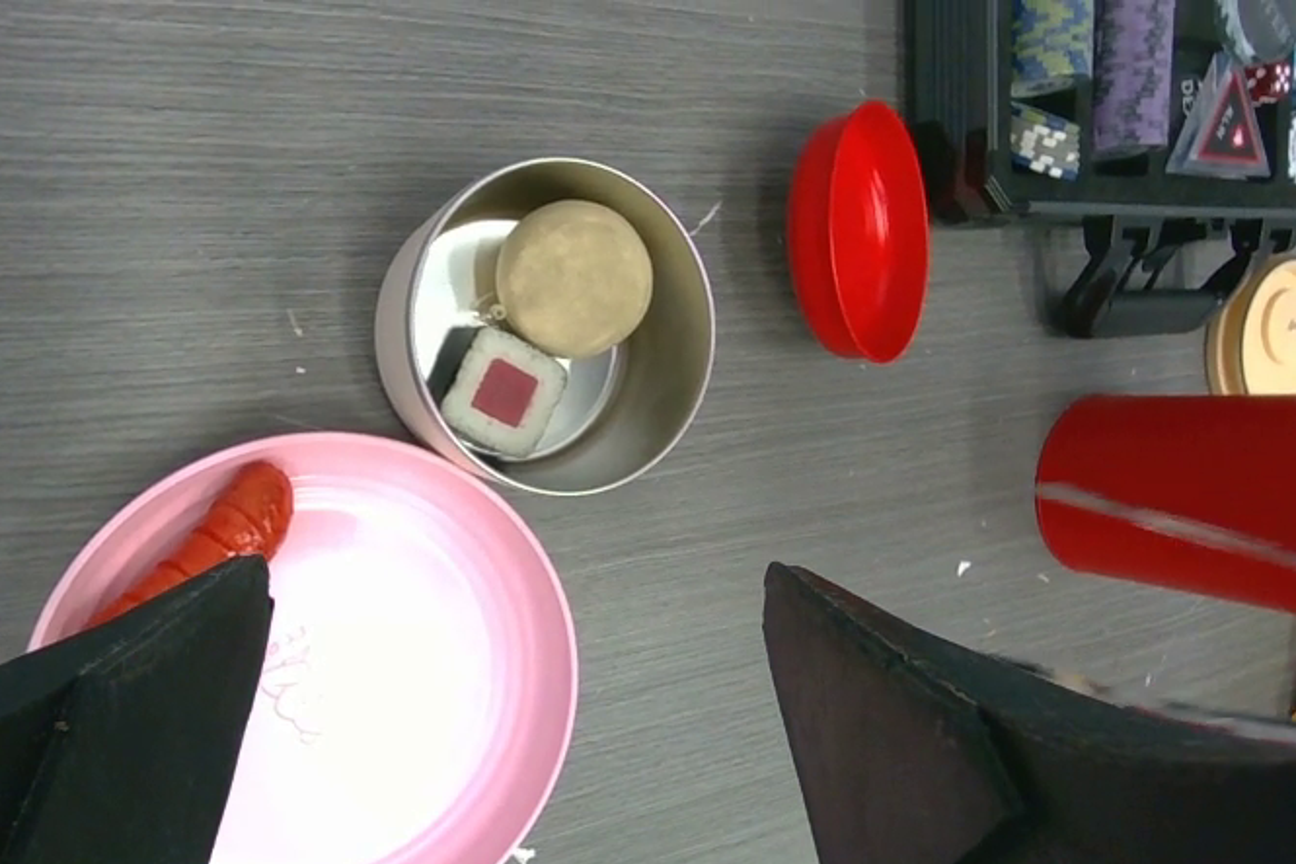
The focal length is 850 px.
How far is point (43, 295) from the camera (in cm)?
28.4
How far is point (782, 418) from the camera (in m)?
0.403
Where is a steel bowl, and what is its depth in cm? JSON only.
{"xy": [634, 394], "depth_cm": 34.9}
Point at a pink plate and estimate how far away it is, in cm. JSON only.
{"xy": [404, 746], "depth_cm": 34.0}
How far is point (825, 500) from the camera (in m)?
0.417
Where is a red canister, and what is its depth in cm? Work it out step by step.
Location: (1197, 486)
Edge pixels: (1194, 396), (1194, 591)
Span in pixels = 591 - 396 = 195 px
Physical span ≈ 9.8 cm
Distance from the camera = focal length * physical span / span in pixels = 850 * 9.8 / 195 = 42.7 cm
